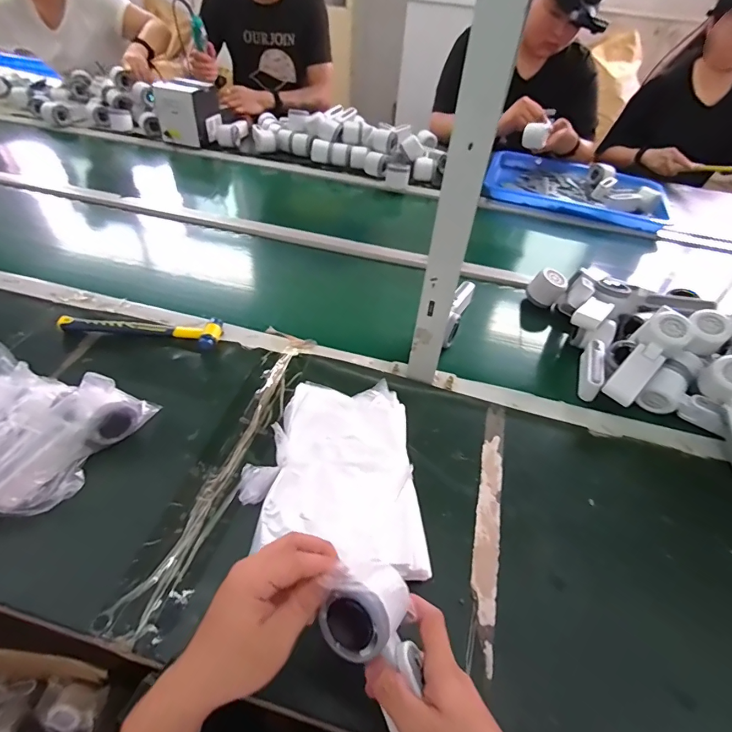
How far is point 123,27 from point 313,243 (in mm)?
1219

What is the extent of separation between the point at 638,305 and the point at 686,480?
0.330 m

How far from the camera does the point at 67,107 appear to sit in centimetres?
129.7

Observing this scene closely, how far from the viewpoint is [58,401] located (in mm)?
511

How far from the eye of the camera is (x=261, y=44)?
147.8 centimetres

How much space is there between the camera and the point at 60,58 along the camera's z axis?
148.3cm

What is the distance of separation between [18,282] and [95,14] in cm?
121.9

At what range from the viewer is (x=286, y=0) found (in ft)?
4.604

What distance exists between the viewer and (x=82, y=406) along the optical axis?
49.9cm

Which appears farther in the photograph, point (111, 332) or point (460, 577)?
point (111, 332)

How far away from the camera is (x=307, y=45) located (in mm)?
1490

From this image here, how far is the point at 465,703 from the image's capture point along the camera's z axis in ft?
0.962

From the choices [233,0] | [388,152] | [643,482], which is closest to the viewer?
[643,482]

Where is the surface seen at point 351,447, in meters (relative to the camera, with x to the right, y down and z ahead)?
(-0.017, 0.093, 0.495)

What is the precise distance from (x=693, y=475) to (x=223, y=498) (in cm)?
60.6

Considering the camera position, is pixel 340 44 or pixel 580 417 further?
pixel 340 44

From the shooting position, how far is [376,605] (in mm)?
322

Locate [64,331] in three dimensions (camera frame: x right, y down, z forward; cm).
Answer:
(-46.5, -5.4, 66.9)

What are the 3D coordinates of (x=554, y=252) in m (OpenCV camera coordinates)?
(0.581, -0.349, 1.337)

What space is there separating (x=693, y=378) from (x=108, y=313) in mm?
909

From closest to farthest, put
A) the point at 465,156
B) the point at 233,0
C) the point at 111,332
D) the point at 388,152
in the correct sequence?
the point at 465,156, the point at 111,332, the point at 388,152, the point at 233,0

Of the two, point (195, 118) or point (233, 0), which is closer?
point (195, 118)

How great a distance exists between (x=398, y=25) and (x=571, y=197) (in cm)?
165.8
